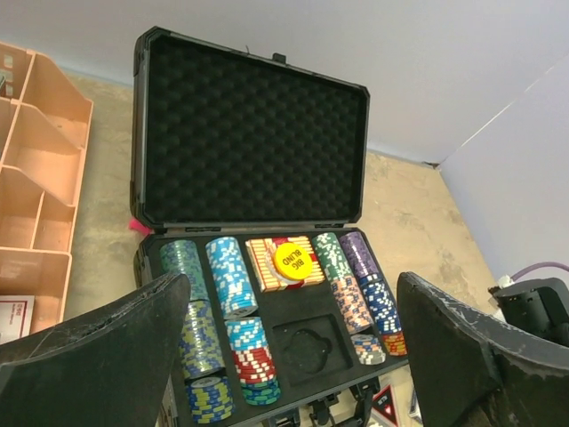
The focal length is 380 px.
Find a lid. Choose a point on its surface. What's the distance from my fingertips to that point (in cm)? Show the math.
Where the fingertips would meet: at (290, 282), depth ≈ 14.8 cm
Lid: at (251, 124), depth ≈ 48.6 cm
Ahead = object depth - fingertip depth = 48.6 - 14.8 = 33.8 cm
Right of the fingertips ≈ -6.8 cm
Down from the fingertips ≈ -14.2 cm
Total distance = √(ahead² + right² + down²) = √(33.8² + (-6.8)² + (-14.2)²) = 37.3 cm
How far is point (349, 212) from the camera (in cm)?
59.7
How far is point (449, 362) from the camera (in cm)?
9.3
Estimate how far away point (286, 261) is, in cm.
45.0
